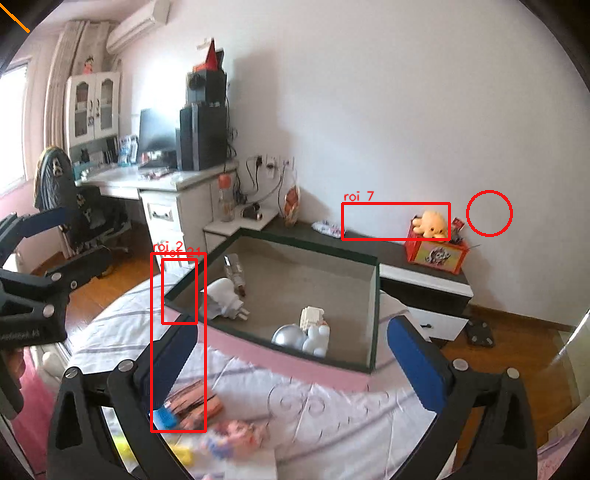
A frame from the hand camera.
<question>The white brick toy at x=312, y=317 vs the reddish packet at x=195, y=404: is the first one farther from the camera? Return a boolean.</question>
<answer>true</answer>
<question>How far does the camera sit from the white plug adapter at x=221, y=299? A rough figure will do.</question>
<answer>roughly 30 centimeters</answer>
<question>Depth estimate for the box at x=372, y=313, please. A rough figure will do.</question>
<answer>roughly 30 centimeters</answer>
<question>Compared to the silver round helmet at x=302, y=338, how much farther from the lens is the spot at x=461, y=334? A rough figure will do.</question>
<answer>roughly 87 centimeters</answer>
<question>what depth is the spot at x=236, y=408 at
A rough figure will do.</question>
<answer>roughly 21 centimeters</answer>
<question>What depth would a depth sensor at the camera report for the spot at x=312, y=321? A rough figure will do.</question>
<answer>roughly 29 centimeters</answer>
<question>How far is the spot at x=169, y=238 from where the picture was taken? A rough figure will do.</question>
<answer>roughly 109 centimeters</answer>
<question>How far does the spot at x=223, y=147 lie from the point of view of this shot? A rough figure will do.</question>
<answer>roughly 121 centimeters</answer>
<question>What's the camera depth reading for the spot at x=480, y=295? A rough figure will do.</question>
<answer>roughly 119 centimeters</answer>
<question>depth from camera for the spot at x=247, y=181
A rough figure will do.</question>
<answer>roughly 137 centimeters</answer>
